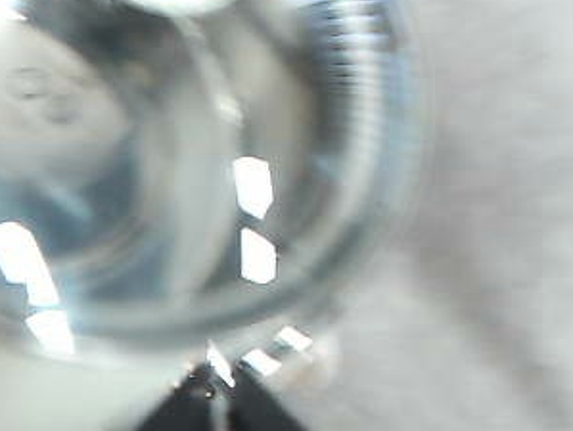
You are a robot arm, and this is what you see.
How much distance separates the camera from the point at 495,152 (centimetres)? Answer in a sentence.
It's roughly 54.8 centimeters from the lens.
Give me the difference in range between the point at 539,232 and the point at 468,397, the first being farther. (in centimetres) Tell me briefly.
Something like 8.5 centimeters.
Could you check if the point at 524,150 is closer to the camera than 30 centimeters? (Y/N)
N
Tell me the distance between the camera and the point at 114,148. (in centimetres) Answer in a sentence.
I'd say 37.8 centimeters.
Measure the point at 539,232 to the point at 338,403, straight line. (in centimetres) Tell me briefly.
~19.9 centimeters
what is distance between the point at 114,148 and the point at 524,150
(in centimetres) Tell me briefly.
Around 29.3 centimeters, point to point.
